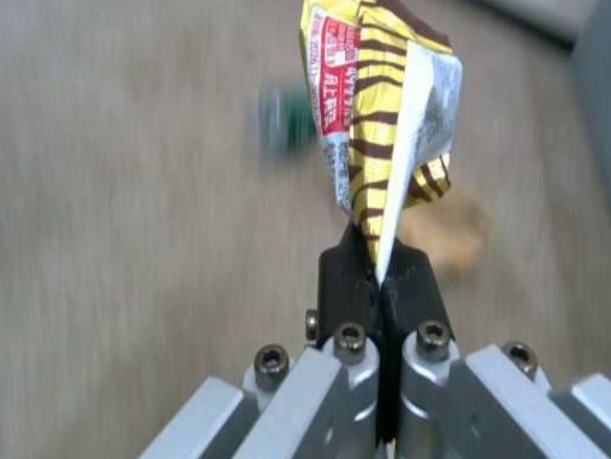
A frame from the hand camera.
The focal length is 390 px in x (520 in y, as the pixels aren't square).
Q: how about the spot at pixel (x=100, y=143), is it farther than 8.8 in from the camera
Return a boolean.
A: True
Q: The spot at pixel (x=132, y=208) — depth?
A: Roughly 28.0 cm.
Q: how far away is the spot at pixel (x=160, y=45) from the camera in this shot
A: Roughly 35.6 cm.
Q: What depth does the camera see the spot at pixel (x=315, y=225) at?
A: Roughly 29.4 cm.
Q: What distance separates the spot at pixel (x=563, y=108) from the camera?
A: Roughly 40.0 cm.
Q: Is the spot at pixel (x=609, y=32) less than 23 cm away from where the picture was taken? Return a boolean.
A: False
